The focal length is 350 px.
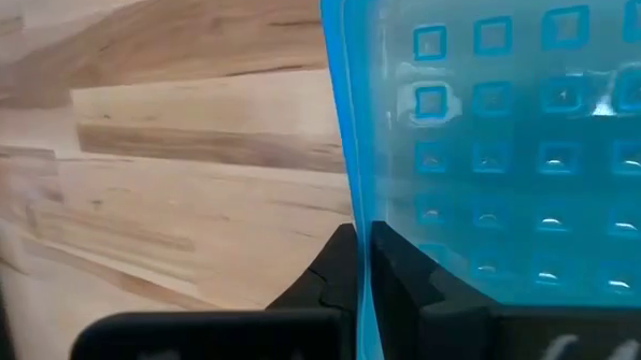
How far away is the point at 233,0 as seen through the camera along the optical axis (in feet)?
0.528

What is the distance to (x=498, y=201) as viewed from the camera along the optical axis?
0.379ft

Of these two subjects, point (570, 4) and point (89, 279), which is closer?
point (570, 4)

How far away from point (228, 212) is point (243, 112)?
56mm

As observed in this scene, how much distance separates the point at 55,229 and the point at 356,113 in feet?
0.987

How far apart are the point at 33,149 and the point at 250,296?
237mm

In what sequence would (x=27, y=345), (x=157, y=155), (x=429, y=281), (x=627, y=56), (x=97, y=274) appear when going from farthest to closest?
(x=27, y=345), (x=97, y=274), (x=157, y=155), (x=627, y=56), (x=429, y=281)

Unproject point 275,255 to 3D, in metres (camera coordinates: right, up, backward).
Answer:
(-0.023, -0.038, -0.180)

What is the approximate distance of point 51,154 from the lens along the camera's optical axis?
28.0 centimetres

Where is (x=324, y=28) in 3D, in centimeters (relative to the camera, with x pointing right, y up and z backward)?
(0.2, 6.1, -14.0)

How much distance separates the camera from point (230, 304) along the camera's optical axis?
207 millimetres

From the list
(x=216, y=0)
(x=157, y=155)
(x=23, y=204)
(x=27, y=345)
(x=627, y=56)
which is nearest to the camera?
(x=627, y=56)

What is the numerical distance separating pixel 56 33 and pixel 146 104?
0.331 feet

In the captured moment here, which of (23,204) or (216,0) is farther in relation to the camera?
(23,204)

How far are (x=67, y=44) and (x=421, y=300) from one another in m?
0.281

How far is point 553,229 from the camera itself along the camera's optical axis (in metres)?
0.109

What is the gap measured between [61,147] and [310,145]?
8.78 inches

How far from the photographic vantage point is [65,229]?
0.966 feet

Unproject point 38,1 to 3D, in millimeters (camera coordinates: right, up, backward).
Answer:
(-194, 123, -244)

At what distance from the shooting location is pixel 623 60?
9.3 cm

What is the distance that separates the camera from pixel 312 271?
0.241 ft

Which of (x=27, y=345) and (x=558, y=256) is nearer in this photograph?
(x=558, y=256)

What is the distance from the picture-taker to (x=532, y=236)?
0.112m
